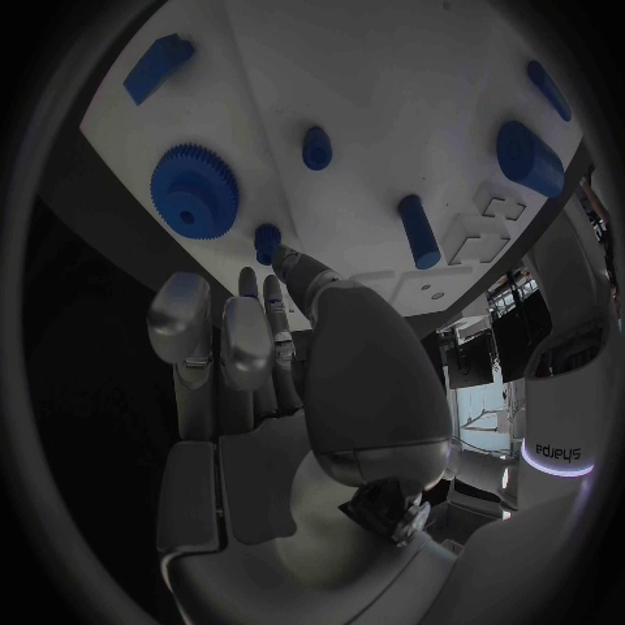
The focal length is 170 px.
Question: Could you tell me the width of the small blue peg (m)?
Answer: The small blue peg is approximately 0.020 metres in width.

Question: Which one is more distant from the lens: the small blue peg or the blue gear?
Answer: In this photo, of the small blue peg and the blue gear, the more distant one is the small blue peg.

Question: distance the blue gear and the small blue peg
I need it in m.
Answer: Between the blue gear and the small blue peg, the distance is 0.062 metres.

